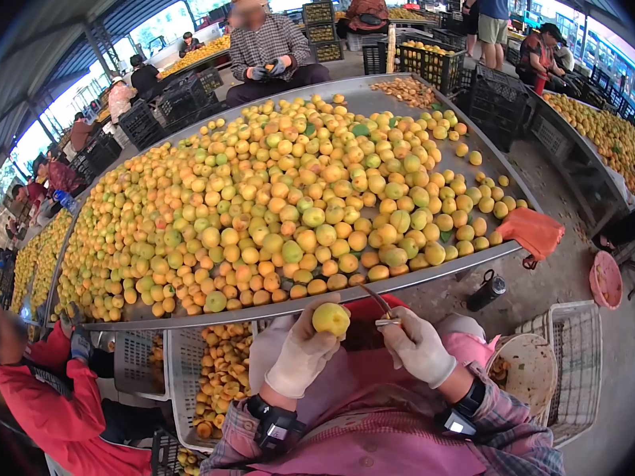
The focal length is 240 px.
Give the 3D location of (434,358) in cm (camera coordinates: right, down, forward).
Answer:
(14.8, 15.2, 25.5)

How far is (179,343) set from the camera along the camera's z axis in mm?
696

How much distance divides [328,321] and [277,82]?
59.51 inches

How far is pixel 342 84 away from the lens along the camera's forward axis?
41.08 inches

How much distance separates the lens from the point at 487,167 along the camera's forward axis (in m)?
0.683

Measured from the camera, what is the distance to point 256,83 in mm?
1302

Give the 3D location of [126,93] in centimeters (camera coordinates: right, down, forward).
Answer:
(-289.3, -218.6, 231.3)

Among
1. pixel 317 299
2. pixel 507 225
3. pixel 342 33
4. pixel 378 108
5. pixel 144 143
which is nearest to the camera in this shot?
pixel 317 299

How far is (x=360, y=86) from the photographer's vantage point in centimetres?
103.0

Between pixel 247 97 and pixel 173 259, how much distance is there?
1.029 metres

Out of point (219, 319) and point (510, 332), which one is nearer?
point (219, 319)

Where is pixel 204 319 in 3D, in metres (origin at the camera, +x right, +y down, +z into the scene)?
(-0.270, 0.194, 0.511)

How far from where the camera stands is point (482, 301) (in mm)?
716

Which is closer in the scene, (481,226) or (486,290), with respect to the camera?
(481,226)

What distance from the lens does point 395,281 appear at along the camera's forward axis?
1.563 feet

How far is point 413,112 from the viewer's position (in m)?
0.879

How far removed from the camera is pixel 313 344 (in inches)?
11.18

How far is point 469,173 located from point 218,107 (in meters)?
1.912

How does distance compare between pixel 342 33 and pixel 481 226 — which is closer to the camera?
pixel 481 226

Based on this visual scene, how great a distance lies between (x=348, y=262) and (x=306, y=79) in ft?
3.731

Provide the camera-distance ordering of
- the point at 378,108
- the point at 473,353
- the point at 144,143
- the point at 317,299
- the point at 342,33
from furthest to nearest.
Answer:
the point at 342,33 → the point at 144,143 → the point at 378,108 → the point at 473,353 → the point at 317,299

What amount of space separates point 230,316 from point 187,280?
198 mm

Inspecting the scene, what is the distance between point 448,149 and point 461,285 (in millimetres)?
525
